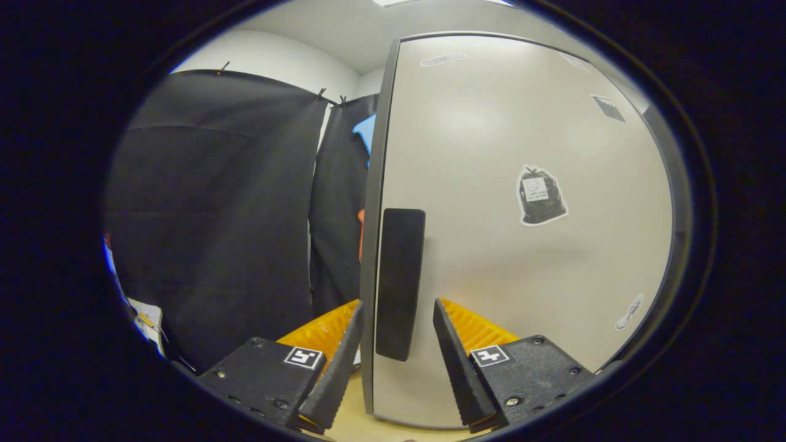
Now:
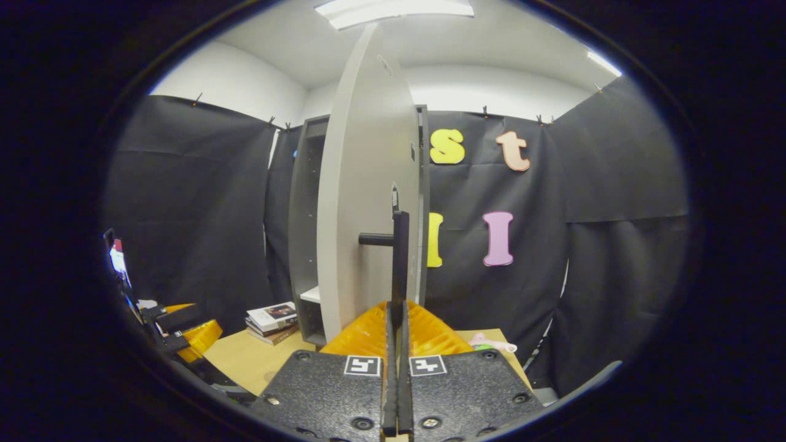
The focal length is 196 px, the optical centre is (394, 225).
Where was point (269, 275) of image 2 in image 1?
[313, 289]
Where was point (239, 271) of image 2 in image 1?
[272, 279]
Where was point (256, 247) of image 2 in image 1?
[297, 249]
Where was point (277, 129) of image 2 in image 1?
[330, 103]
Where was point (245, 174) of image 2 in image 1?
[286, 156]
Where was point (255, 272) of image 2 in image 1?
[293, 282]
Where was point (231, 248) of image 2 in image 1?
[263, 250]
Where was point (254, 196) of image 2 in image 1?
[297, 185]
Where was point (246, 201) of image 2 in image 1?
[286, 190]
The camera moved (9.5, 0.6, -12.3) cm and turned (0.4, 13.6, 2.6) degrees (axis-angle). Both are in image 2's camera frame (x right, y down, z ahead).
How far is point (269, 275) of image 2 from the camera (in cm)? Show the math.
Match in image 1: (313, 289)
Lens distortion: too large to triangulate
Estimated depth ≈ 48.7 cm
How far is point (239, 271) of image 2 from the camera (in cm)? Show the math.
Match in image 1: (272, 279)
Lens distortion: too large to triangulate
Estimated depth ≈ 39.8 cm
